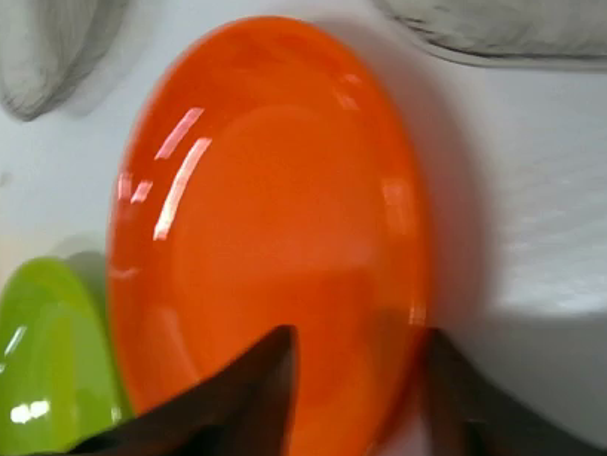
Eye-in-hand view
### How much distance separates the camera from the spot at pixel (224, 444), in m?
Close to 0.082 m.

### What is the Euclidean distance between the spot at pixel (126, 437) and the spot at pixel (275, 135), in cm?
It comes to 11.9 cm.

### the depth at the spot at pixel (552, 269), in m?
Estimated at 0.124 m.

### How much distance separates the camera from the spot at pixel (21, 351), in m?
It's roughly 0.330 m from the lens.

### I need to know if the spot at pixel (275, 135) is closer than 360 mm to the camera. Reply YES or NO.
YES.

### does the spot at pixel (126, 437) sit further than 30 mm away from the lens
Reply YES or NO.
YES.

